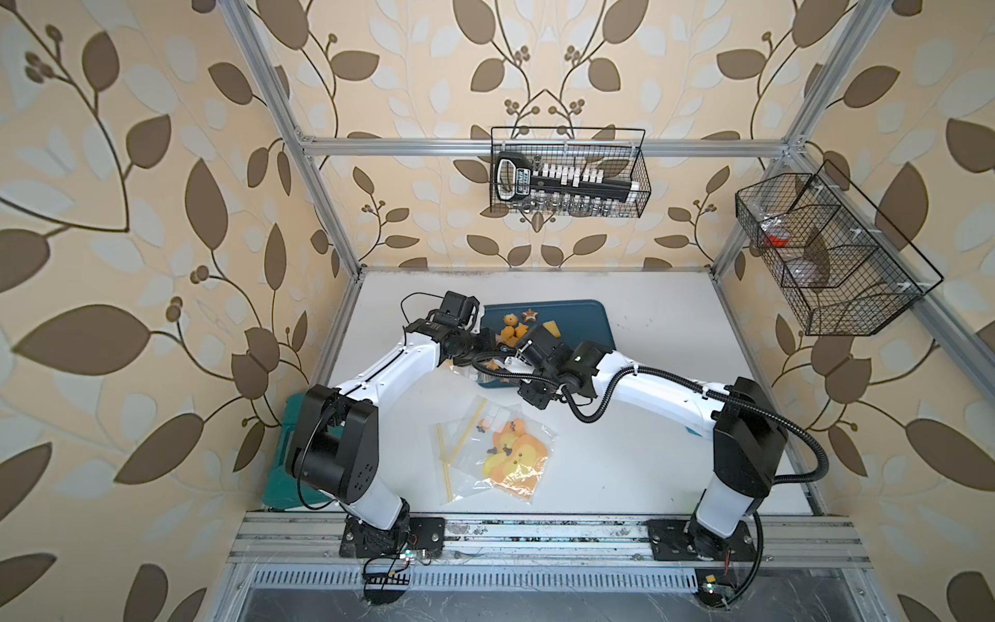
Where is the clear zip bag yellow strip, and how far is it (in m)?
(463, 442), 0.885 m
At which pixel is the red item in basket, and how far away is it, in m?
(770, 240), 0.824 m
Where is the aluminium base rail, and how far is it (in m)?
(261, 540), 0.765 m
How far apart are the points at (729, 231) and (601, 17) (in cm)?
72.1
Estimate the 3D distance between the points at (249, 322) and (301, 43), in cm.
58.9
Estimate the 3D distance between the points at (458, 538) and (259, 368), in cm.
55.6
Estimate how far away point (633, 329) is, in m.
1.084
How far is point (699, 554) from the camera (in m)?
0.726
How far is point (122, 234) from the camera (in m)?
0.544
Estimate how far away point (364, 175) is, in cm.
101.7
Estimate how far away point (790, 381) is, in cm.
95.6
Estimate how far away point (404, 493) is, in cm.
83.4
